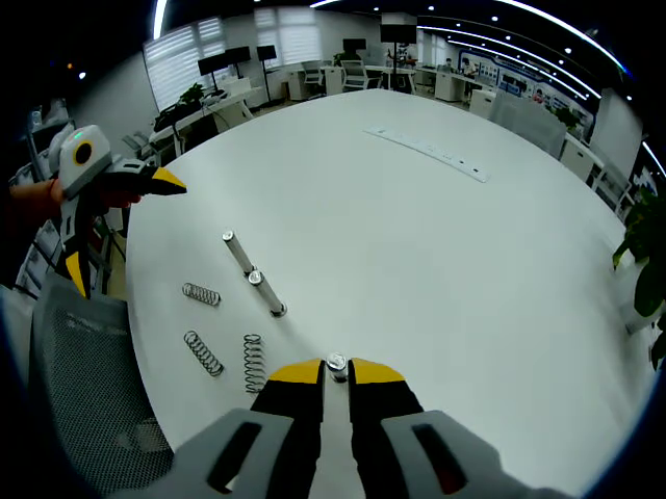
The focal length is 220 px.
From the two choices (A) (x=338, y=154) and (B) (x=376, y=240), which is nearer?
(B) (x=376, y=240)

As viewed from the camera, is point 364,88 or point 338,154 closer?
point 338,154

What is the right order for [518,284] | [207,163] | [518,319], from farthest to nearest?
[207,163] > [518,284] > [518,319]

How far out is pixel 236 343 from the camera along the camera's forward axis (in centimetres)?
17.8

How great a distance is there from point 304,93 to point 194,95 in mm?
2431

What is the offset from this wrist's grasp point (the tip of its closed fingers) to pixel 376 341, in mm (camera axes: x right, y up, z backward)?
(29, -10, -49)

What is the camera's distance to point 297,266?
0.751 feet

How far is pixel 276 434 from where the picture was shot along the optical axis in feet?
0.151

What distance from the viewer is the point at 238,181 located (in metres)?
0.355

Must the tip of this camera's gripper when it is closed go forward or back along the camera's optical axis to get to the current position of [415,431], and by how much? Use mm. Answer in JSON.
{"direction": "back", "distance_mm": 77}

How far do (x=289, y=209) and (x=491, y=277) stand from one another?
0.267 metres

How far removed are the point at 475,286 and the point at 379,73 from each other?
387.6cm

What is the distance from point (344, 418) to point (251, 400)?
3.11 inches

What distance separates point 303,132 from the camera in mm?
478

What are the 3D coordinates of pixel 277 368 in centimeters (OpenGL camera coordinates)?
(-5.1, -9.4, -16.4)

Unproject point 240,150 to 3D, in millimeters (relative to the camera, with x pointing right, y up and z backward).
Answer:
(-237, 264, -455)

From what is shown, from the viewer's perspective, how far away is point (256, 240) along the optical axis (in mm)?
256

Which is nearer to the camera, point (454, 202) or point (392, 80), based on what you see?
point (454, 202)

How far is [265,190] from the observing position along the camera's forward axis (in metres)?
0.322

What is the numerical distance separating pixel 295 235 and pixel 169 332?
0.634 feet

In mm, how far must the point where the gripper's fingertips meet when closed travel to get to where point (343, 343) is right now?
52

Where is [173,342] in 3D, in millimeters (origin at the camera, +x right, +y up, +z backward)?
(-179, -93, -177)

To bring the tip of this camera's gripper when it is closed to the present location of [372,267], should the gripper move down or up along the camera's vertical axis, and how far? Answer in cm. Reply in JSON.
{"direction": "up", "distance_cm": 5.1}

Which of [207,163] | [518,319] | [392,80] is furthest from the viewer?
[392,80]

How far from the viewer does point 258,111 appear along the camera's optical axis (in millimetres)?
3517

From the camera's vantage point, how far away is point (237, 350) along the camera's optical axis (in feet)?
0.571

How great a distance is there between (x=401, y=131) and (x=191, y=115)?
1.985 meters
